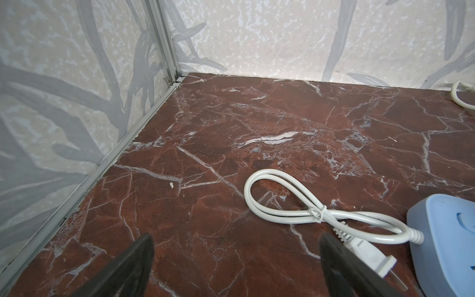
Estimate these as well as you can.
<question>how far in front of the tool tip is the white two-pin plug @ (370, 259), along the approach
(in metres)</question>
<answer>0.023 metres.</answer>
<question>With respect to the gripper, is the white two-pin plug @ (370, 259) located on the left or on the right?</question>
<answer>For the white two-pin plug @ (370, 259), it's right.</answer>
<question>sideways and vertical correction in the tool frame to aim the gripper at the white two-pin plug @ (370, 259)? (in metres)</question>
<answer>You'd move 0.114 metres right and 0.054 metres down.</answer>
